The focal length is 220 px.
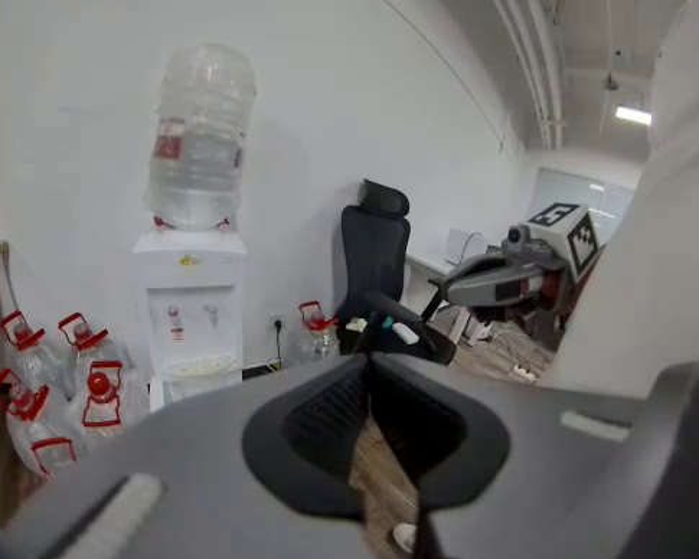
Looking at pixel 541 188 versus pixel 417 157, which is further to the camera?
pixel 541 188

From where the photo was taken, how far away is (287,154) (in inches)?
30.11

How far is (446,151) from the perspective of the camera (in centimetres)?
130.7

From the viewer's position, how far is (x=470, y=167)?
1.572 metres

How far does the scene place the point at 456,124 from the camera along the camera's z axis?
4.109ft

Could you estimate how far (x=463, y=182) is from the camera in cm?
158.0

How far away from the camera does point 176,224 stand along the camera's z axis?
0.494 m

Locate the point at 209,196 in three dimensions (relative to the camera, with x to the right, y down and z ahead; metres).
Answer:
(-0.376, -0.212, 0.500)

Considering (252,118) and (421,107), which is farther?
(421,107)

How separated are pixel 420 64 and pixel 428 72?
9.6 cm

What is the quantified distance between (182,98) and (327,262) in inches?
35.60

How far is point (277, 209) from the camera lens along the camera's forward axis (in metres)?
0.851

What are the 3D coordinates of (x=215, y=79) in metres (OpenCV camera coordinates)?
(-0.331, -0.463, 0.346)

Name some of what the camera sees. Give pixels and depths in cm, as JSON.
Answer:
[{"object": "dispenser", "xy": [193, 303], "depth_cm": 55.8}]

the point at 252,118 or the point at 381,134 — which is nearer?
the point at 252,118

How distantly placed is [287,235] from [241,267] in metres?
0.384

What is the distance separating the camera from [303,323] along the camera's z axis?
3.199 feet

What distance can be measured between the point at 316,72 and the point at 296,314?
1148 mm
